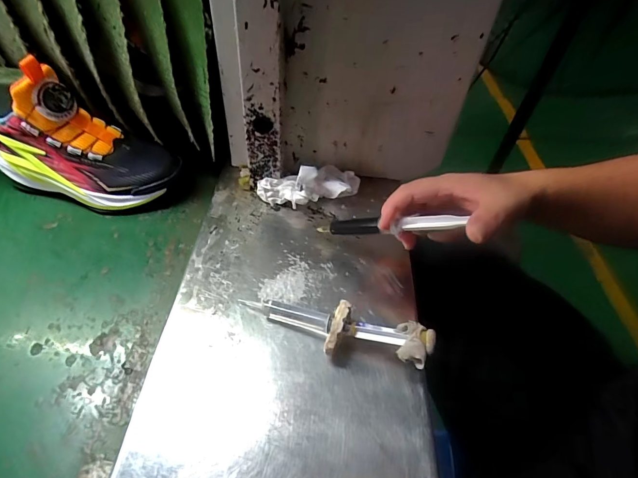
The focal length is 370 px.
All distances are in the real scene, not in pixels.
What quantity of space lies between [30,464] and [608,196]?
538 mm

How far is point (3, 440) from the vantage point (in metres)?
0.295

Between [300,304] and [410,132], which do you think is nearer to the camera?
[300,304]

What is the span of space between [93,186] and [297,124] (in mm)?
254

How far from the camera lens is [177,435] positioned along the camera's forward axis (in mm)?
287

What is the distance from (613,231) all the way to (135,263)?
49.3 centimetres

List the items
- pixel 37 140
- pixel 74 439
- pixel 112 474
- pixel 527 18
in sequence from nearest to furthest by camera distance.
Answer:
pixel 112 474, pixel 74 439, pixel 37 140, pixel 527 18

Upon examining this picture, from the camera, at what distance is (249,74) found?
34.7cm

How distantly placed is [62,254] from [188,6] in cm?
30.1

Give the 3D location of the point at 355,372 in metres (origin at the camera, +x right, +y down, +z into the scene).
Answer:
(0.031, 0.115, 0.327)

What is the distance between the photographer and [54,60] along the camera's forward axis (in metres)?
0.396

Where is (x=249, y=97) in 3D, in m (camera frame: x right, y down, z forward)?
(-0.070, -0.141, 0.366)

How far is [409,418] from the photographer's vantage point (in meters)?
0.308

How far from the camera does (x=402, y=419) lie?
308 millimetres

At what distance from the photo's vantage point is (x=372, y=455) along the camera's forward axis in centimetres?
28.8

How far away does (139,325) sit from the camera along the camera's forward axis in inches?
14.57

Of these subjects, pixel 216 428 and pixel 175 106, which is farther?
pixel 175 106

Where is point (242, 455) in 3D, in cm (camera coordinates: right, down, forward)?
(-5.7, 16.1, 28.0)

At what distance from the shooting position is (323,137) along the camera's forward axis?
445 mm

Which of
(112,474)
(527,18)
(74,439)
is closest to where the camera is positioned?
(112,474)

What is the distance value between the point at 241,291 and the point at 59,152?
0.898 feet

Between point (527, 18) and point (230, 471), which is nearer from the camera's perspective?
point (230, 471)

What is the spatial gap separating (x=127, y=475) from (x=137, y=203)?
294 mm
